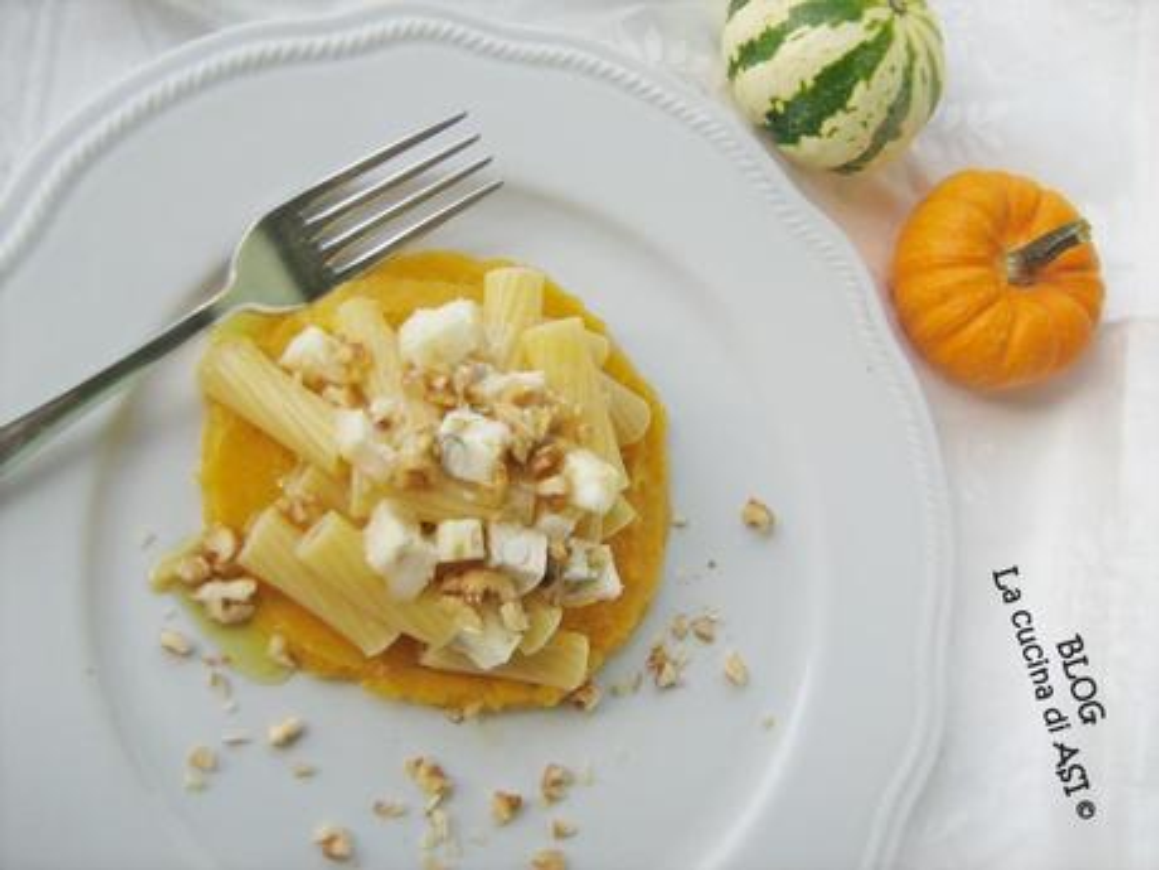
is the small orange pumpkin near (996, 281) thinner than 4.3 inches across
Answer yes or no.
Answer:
yes
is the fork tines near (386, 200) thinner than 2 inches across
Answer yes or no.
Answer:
yes
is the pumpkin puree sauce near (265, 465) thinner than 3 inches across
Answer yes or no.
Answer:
no
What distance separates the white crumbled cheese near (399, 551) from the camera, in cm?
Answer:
about 51.4 centimetres
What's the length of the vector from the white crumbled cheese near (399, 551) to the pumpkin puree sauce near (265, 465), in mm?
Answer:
about 47 millimetres
